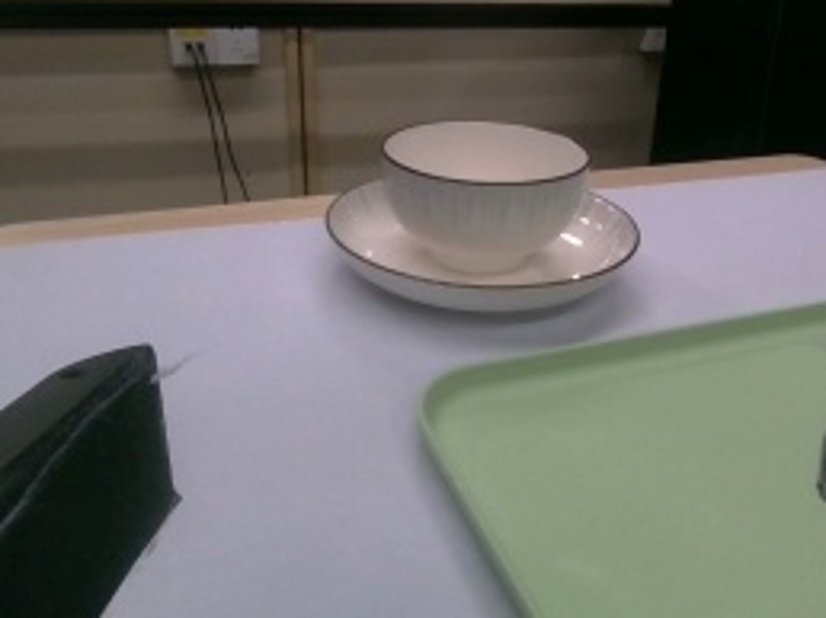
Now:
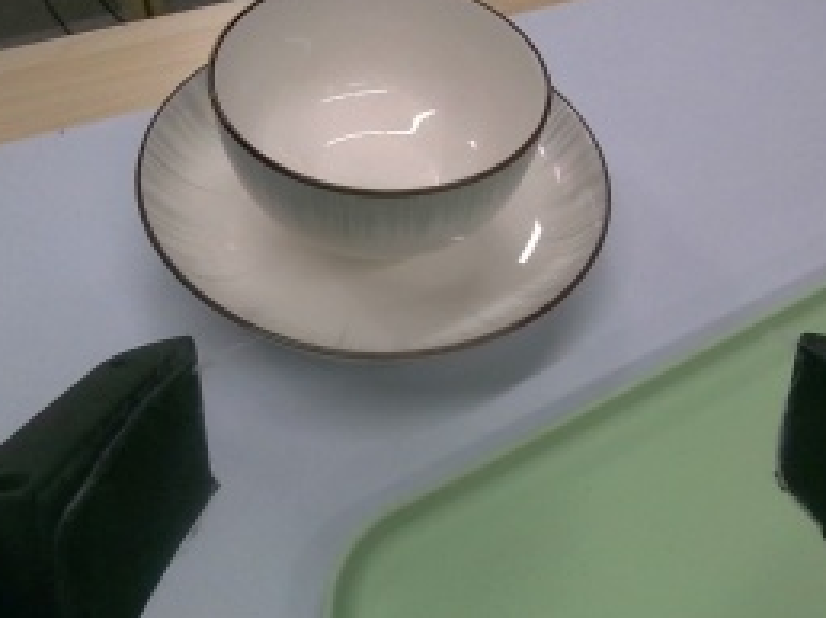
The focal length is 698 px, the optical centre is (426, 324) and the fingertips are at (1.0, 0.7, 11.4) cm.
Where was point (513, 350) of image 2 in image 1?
[570, 327]
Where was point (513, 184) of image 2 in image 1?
[564, 215]
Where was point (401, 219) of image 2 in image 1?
[489, 207]
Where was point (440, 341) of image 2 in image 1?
[514, 283]
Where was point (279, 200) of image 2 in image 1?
[418, 202]
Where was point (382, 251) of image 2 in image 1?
[477, 244]
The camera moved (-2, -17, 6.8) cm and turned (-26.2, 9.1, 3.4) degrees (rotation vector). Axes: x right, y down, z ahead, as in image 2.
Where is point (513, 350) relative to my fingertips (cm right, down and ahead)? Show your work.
Match in image 1: (570, 327)
Lens distortion: small
With the camera's turn undone = (570, 327) rotated by (26.2, -9.1, -3.4) degrees = (455, -19)
Parallax in y = -19 - 350 = -369 px
Pixels from centre = -19 - 324 = -343 px
Depth = (focal length * move down - pixels from centre * move ahead) / parallax = (698 * (-17) - (-343) * 6.8) / (-369) = (-11866 - (-2332.4)) / (-369) = -9533.6 / (-369) = 25.8 cm
Right of the camera = (x - centre x) * depth / focal length = (513 - 426) * 25.8 / 698 = 3.2 cm
Down from the camera = (y - centre y) * depth / focal length = (350 - 324) * 25.8 / 698 = 1.0 cm
Offset = (right, down, depth) - fingertips = (3.2, 1.0, 25.8) - (1.0, 0.7, 11.4) = (2.2, 0.3, 14.4) cm
Is that point where the fingertips would close? no
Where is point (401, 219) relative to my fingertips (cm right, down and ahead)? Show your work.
Match in image 1: (489, 207)
Lens distortion: small
With the camera's turn undone = (489, 207) rotated by (26.2, -9.1, -3.4) degrees = (358, -179)
Parallax in y = -179 - 219 = -398 px
Pixels from centre = -179 - 324 = -503 px
Depth = (focal length * move down - pixels from centre * move ahead) / parallax = (698 * (-17) - (-503) * 6.8) / (-398) = (-11866 - (-3420.4)) / (-398) = -8445.6 / (-398) = 21.2 cm
Right of the camera = (x - centre x) * depth / focal length = (401 - 426) * 21.2 / 698 = -0.8 cm
Down from the camera = (y - centre y) * depth / focal length = (219 - 324) * 21.2 / 698 = -3.2 cm
Offset = (right, down, depth) - fingertips = (-0.8, -3.2, 21.2) - (1.0, 0.7, 11.4) = (-1.8, -3.9, 9.8) cm
Is that point where the fingertips would close? no
